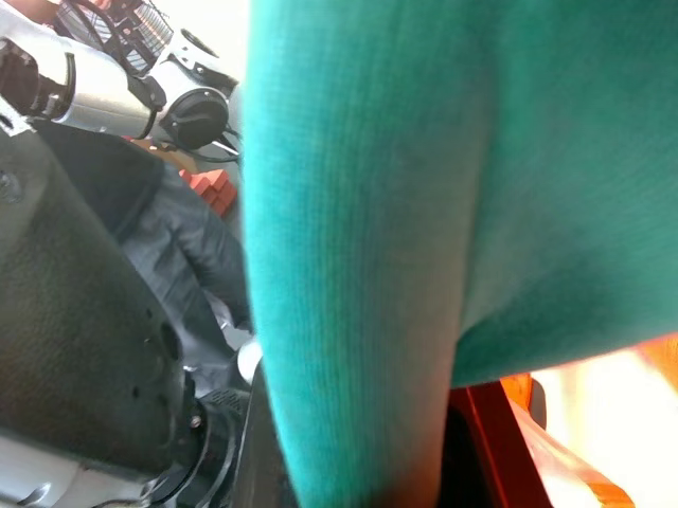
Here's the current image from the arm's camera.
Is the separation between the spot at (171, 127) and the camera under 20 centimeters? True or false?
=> False.
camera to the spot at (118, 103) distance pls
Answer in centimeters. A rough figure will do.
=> 34 centimeters.
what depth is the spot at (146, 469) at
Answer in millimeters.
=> 204 millimeters.
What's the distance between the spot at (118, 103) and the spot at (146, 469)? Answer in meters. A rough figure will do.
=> 0.28 meters.
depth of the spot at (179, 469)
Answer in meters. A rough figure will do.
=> 0.23 meters.
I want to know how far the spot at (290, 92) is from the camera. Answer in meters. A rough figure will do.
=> 0.04 meters.
